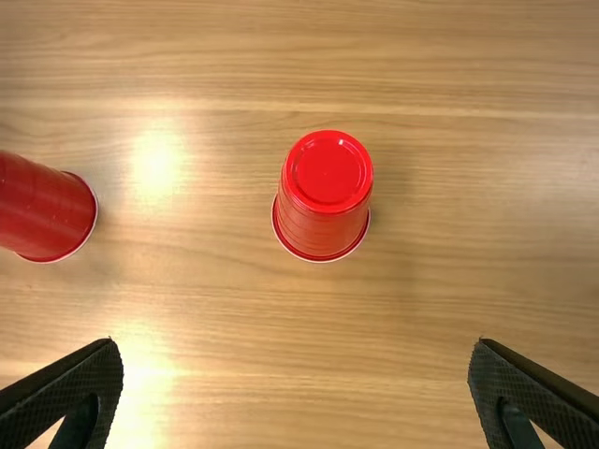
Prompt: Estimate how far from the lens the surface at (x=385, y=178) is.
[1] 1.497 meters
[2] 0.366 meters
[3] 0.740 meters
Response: [2] 0.366 meters

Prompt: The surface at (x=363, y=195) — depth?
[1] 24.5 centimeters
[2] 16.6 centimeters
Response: [1] 24.5 centimeters

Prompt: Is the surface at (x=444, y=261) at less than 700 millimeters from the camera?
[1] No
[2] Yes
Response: [2] Yes

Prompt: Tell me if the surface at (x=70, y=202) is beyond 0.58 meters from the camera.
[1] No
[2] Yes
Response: [1] No

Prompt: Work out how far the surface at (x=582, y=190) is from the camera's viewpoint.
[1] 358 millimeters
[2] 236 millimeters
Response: [1] 358 millimeters

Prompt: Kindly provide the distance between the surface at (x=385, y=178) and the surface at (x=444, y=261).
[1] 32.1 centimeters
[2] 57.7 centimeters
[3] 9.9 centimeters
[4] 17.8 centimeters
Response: [3] 9.9 centimeters

